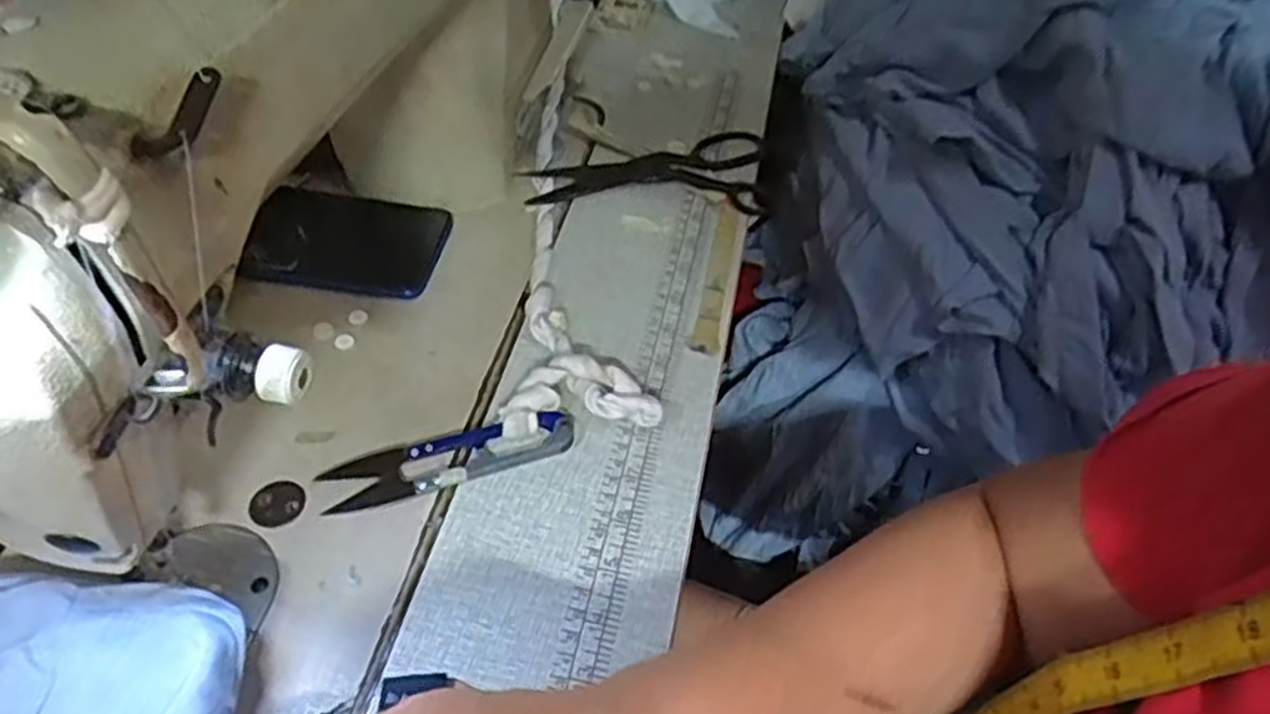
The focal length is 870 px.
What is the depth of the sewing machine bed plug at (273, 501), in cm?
40.0
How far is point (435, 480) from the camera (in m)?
0.411
